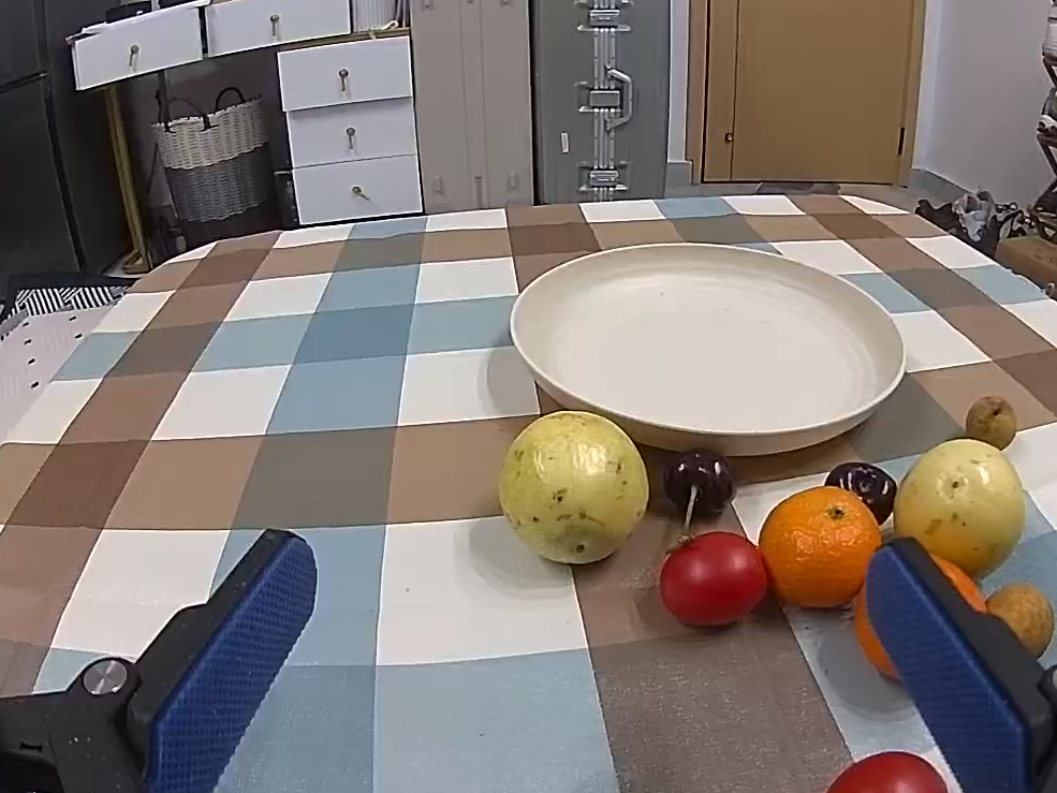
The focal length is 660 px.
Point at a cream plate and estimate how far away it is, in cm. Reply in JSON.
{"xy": [734, 349], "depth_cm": 34.3}
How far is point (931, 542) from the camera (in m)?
0.181
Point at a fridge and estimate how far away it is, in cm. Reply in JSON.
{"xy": [55, 165], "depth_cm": 136.6}
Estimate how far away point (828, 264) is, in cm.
45.6
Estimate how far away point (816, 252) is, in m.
0.475
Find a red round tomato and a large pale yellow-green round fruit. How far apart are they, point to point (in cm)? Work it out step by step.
Red round tomato: at (716, 576), depth ≈ 18.5 cm
Large pale yellow-green round fruit: at (573, 480), depth ≈ 19.7 cm
Offset across the image ≈ 5.1 cm
Depth offset = 19.7 - 18.5 = 1.2 cm
Distance = sqrt(offset across the image^2 + depth offset^2) = sqrt(5.1^2 + 1.2^2) = 5.2 cm
